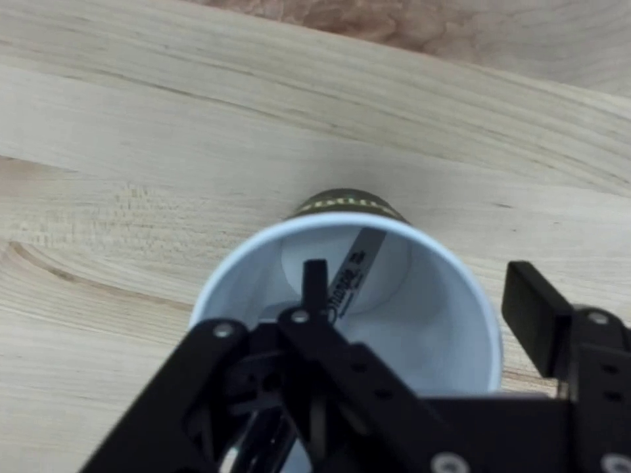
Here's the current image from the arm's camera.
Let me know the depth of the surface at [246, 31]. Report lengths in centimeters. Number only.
21.3

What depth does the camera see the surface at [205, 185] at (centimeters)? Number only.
23.4

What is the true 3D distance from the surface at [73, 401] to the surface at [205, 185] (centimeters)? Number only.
14.9

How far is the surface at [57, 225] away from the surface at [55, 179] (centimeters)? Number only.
2.3

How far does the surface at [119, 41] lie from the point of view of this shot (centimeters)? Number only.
21.7

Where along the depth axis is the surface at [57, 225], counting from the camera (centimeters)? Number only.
24.5

